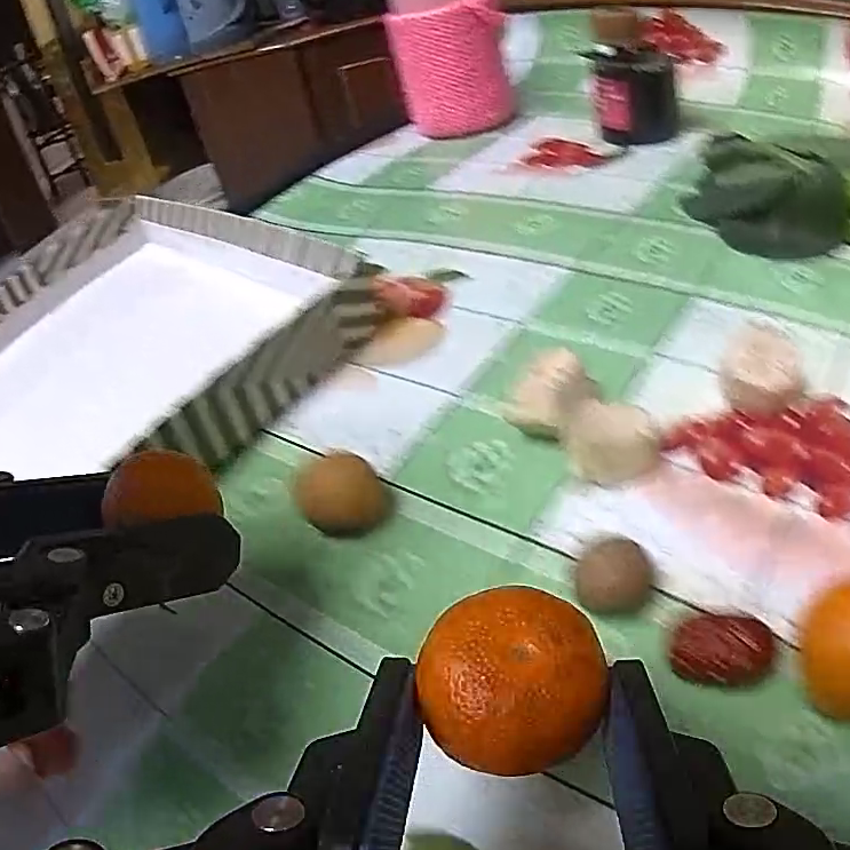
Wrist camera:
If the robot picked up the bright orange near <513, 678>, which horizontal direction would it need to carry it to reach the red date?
right
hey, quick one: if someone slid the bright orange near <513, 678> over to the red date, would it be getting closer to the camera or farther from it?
farther
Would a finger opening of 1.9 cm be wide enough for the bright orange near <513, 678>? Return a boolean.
false
